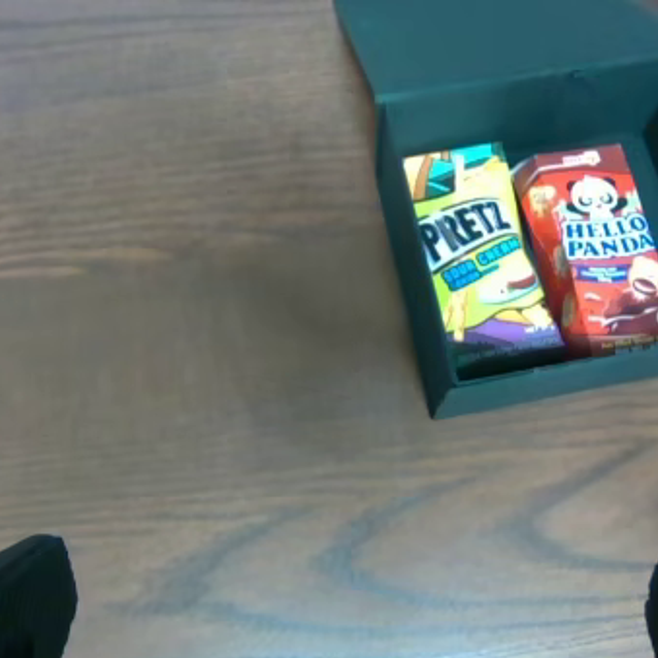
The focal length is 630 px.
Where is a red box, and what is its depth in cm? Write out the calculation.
Position in the image: (604, 274)
Edges: (540, 266), (650, 235)
Size in the image = sqrt((650 - 540)^2 + (266 - 235)^2) = 114 px
True size: about 6.7 cm
Distance = focal length * true size / size in the image = 630 * 6.7 / 114 = 37.0 cm
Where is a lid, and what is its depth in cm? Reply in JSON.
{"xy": [435, 45], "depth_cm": 40.9}
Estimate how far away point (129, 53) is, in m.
0.48
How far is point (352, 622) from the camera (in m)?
0.36
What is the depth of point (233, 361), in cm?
40.8
